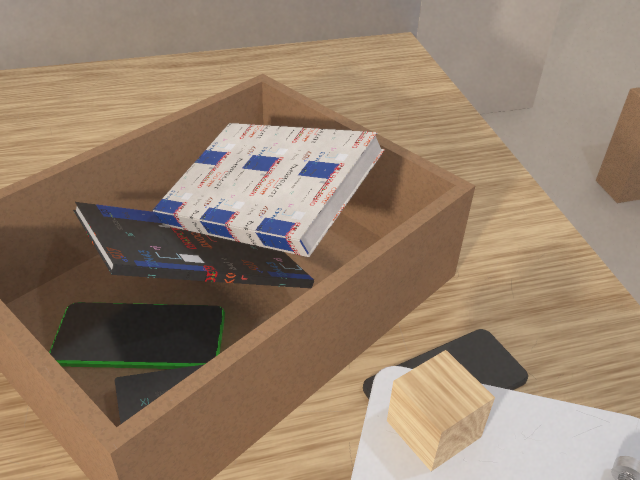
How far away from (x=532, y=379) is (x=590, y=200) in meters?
1.407

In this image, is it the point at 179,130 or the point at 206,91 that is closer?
the point at 179,130

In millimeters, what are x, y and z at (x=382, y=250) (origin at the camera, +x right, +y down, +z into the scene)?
(53, 9, 566)

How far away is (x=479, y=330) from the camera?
2.133ft

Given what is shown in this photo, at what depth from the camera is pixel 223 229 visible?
587mm

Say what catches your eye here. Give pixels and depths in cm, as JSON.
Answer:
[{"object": "phone", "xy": [138, 335], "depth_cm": 62.9}, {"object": "book", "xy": [271, 185], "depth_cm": 59.2}]

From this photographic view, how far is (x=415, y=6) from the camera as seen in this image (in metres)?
1.135

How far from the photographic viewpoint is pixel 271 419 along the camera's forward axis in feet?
1.846

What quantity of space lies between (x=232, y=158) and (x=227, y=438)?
266 millimetres

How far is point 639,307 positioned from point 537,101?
1737mm

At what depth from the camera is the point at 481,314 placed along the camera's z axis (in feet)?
2.221

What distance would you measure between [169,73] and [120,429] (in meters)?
0.714

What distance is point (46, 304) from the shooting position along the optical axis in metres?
0.666

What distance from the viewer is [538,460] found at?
422 millimetres

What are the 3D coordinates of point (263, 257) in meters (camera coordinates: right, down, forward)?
(-0.056, 0.017, 0.663)

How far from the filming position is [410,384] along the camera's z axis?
40.9 cm

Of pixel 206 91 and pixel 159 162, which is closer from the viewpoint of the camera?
pixel 159 162

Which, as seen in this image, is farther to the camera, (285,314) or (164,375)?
(164,375)
